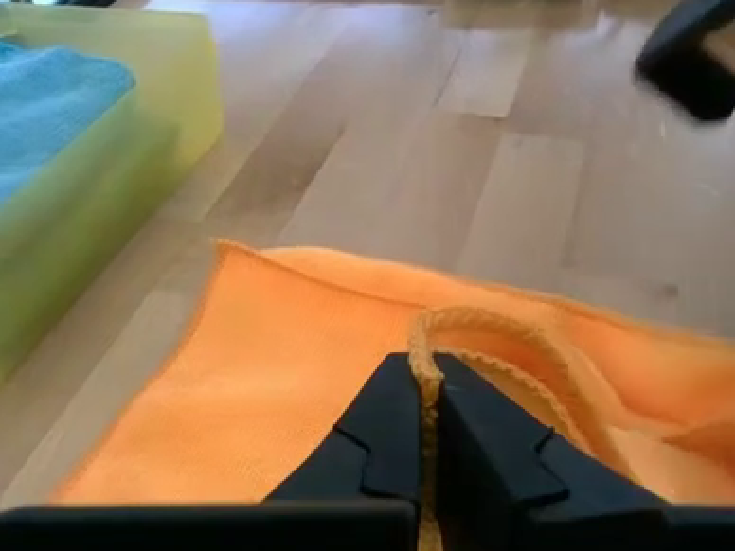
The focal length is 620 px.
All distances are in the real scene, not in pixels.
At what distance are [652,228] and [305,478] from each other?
0.891 ft

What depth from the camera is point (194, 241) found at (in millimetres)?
321

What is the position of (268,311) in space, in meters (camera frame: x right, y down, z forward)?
(-0.045, 0.016, 0.277)

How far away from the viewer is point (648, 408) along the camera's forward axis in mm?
218

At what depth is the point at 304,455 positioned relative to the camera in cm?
22.3

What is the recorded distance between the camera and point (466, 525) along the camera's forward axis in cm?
7.2

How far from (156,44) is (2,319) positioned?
0.179m

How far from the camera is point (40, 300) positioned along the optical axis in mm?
277

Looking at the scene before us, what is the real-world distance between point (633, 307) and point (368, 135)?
0.610 ft

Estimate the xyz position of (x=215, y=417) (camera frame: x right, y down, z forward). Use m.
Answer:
(-0.060, 0.056, 0.239)

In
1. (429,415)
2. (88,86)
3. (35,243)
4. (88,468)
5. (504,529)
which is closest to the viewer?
(504,529)

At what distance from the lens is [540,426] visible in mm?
77

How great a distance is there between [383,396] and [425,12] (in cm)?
45.5

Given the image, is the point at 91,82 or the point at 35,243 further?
the point at 91,82

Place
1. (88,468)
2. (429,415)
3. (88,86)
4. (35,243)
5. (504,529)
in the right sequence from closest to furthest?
(504,529) < (429,415) < (88,468) < (35,243) < (88,86)

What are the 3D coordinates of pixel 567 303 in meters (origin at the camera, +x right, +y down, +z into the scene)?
(0.083, 0.012, 0.254)

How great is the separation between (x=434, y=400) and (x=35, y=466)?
0.212 m

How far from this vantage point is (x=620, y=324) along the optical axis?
24.4 centimetres

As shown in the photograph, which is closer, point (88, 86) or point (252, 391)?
point (252, 391)

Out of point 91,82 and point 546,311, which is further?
point 91,82

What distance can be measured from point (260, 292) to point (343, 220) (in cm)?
6.3

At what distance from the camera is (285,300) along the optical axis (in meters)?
0.279

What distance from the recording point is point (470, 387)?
3.58 inches
